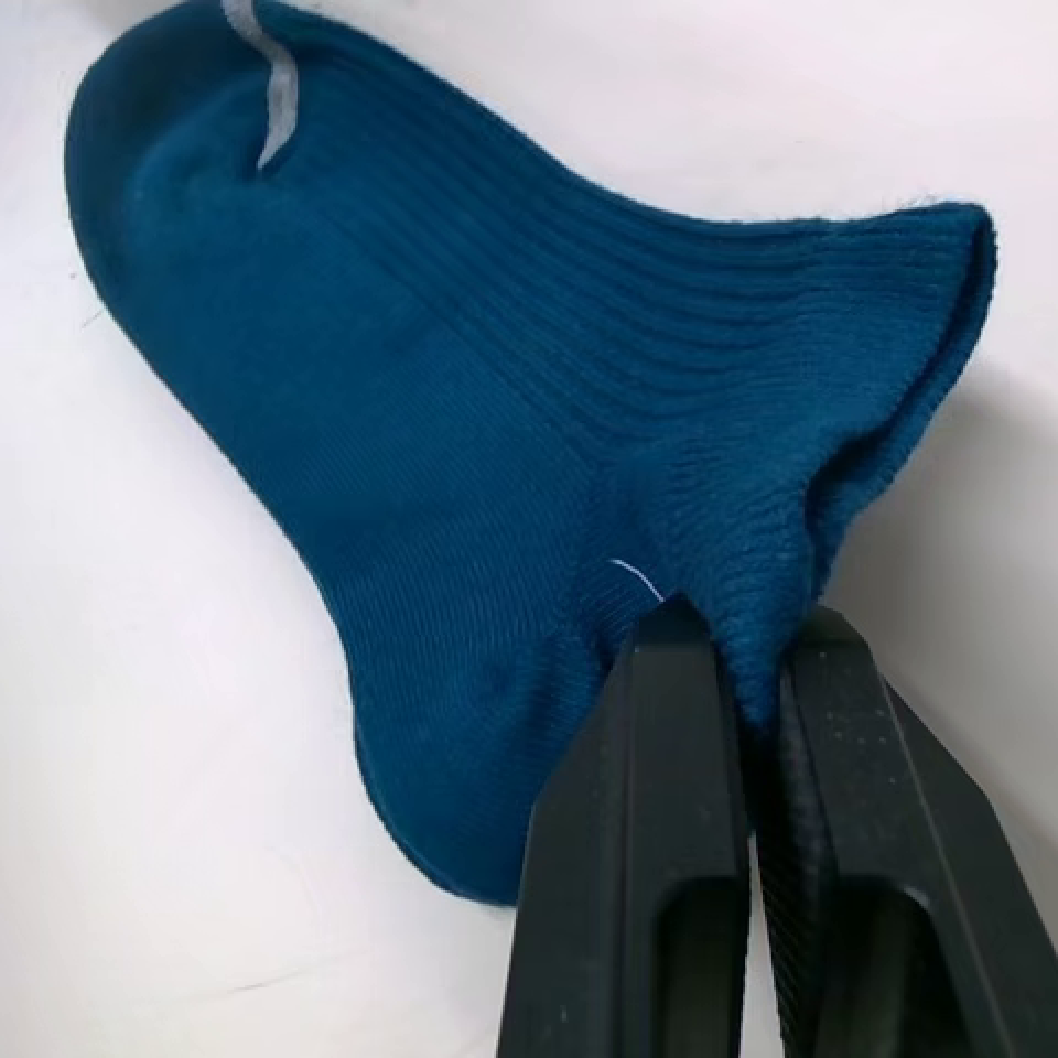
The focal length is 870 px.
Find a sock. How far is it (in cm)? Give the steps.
Pixel: (527, 406)
Opposite edges: (363, 778), (546, 152)
Span in pixels = √((546 - 363)² + (778 - 152)²) = 652 px
Actual span ≈ 10.5 cm
Distance from the camera = focal length × actual span / span in pixels = 870 × 10.5 / 652 = 14.0 cm
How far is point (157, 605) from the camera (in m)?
0.147
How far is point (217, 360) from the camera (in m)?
0.155
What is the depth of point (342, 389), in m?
0.145
